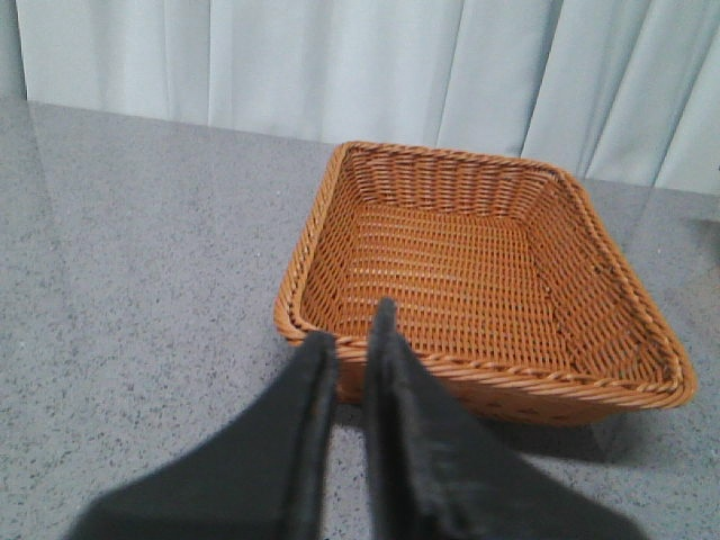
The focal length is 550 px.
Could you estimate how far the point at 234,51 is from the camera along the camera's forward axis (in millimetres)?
715

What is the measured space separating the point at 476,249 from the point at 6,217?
0.434 m

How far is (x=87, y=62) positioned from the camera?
0.743 meters

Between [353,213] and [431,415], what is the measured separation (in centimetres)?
47.5

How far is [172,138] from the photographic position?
0.722 meters

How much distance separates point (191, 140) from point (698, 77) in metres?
0.648

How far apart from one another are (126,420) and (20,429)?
0.055 meters

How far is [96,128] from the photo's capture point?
0.724 m

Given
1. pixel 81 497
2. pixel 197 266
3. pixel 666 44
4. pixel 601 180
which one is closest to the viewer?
pixel 81 497

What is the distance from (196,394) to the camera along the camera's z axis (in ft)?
1.134

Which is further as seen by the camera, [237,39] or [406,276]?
[237,39]

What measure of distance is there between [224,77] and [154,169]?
0.176 metres

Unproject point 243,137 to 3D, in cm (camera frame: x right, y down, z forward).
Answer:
(-16.1, -14.7, 75.6)

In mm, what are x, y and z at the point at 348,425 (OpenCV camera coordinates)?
(-8, 110, 337)

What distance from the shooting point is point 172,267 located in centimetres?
46.5

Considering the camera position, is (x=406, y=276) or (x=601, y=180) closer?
(x=406, y=276)

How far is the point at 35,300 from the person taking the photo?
408mm

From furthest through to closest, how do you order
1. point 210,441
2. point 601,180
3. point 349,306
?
point 601,180
point 349,306
point 210,441

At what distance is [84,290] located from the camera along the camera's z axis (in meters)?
0.425

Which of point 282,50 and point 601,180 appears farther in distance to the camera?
point 601,180

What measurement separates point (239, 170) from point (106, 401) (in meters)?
0.372

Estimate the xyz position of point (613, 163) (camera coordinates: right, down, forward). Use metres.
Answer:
(0.345, -0.111, 0.757)

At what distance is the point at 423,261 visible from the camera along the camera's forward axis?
0.497 meters
